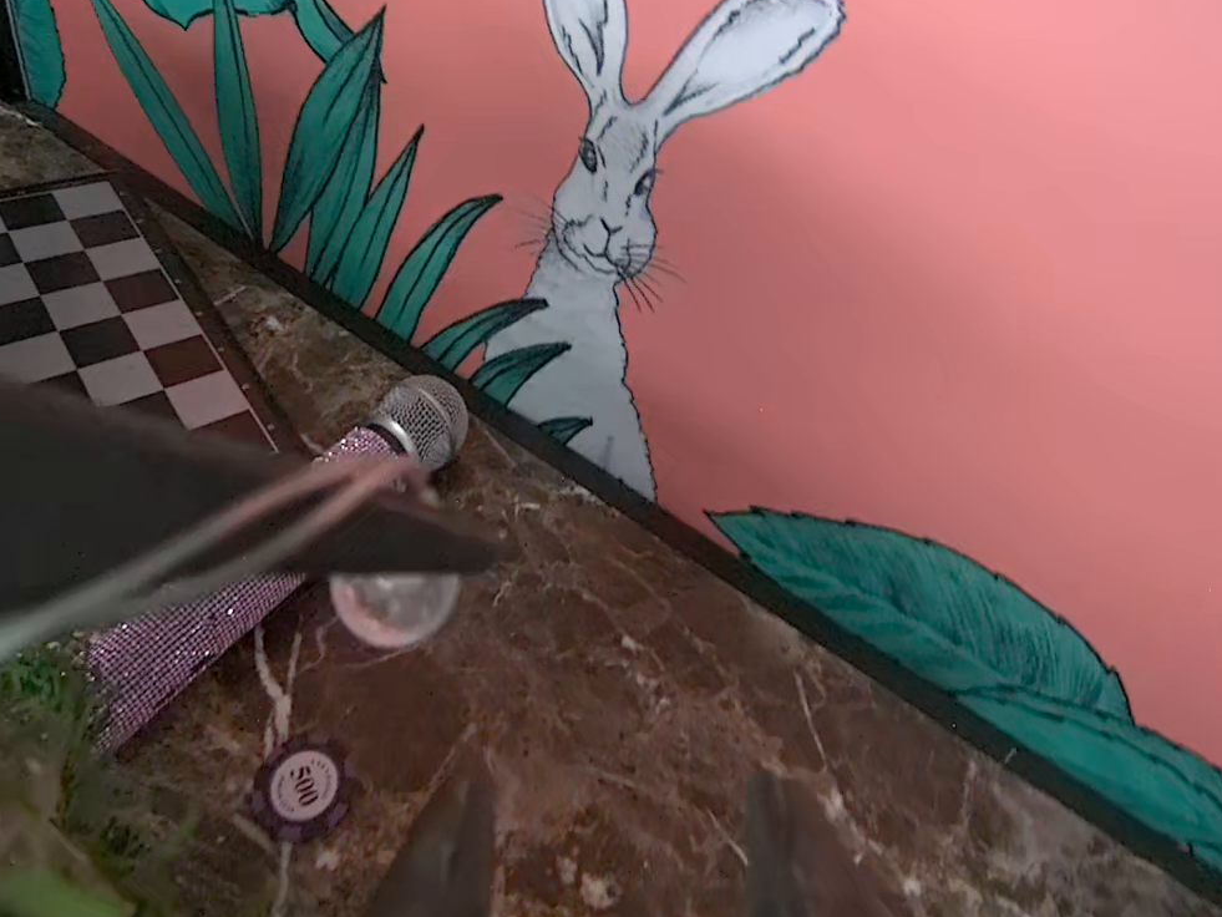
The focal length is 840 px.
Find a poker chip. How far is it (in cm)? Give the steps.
Position in the image: (298, 786)
Edges: (270, 757), (338, 825)
Span in the image = sqrt((338 - 270)**2 + (825 - 757)**2) = 96 px
Actual span ~ 3.9 cm
Depth = focal length * actual span / span in the image = 840 * 3.9 / 96 = 34.1 cm
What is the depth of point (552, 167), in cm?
46.9
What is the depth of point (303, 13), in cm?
50.8
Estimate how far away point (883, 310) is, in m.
0.410
